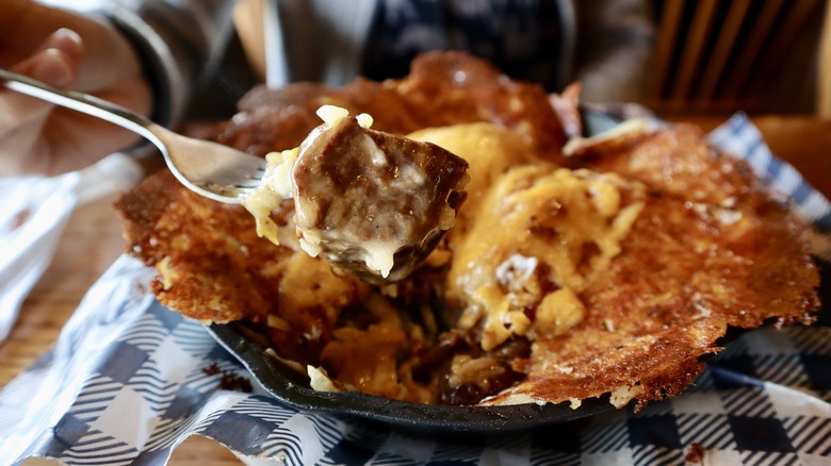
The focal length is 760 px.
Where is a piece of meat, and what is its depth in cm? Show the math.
Position in the image: (373, 198)
Edges: (294, 183), (454, 215)
Size in pixels = sqrt((454 - 294)**2 + (215 - 183)**2) = 163 px
Physical size ~ 4.5 cm
Distance from the camera = focal length * physical size / size in pixels = 760 * 4.5 / 163 = 21.0 cm
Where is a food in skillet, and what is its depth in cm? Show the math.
Position in the image: (506, 261)
Edges: (128, 239), (810, 261)
Size in pixels = sqrt((810 - 128)**2 + (261 - 239)**2) = 682 px
Physical size ~ 23.8 cm
Distance from the camera = focal length * physical size / size in pixels = 760 * 23.8 / 682 = 26.5 cm
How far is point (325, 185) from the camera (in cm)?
20.9
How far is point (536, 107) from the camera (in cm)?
34.9
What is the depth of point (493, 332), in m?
0.252
